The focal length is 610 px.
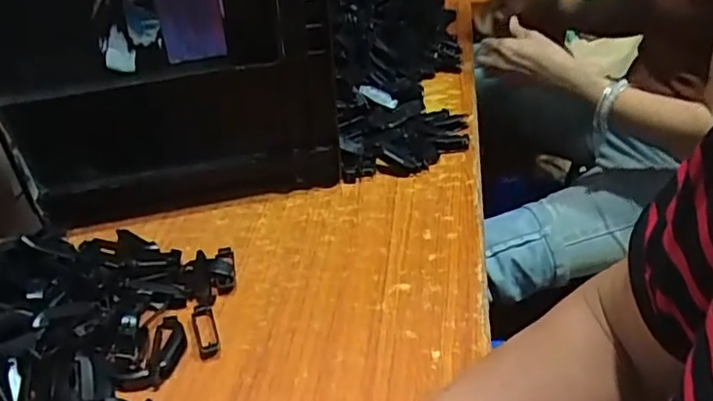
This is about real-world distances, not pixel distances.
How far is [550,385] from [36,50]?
0.459 metres

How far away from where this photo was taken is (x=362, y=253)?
0.568 metres

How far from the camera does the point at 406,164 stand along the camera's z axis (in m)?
0.652

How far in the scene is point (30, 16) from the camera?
47.6 cm

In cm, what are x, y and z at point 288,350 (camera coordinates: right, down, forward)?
(-5.4, 11.9, 48.6)

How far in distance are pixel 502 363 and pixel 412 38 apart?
0.595m

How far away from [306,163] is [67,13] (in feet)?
0.829

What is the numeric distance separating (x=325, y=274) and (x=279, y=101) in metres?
0.175

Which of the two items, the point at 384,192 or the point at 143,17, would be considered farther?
the point at 384,192

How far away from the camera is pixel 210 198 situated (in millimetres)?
633

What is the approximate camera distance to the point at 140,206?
24.41 inches

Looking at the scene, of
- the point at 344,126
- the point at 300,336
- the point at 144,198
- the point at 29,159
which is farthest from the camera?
the point at 344,126

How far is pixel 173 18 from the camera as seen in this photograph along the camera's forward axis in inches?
20.86

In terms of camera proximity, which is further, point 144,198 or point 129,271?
point 144,198

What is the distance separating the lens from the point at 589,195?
0.802 metres

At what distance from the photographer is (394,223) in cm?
60.0

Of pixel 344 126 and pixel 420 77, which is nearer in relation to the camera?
pixel 344 126

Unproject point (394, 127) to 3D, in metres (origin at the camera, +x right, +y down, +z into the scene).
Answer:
(0.042, -0.081, 0.685)

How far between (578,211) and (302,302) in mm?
428

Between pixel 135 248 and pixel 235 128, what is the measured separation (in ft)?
0.489

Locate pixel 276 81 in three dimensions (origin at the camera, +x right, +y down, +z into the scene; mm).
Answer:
(-74, -110, 567)

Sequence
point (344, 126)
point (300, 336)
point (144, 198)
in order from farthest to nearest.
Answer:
1. point (344, 126)
2. point (144, 198)
3. point (300, 336)

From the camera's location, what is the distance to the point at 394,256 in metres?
0.565
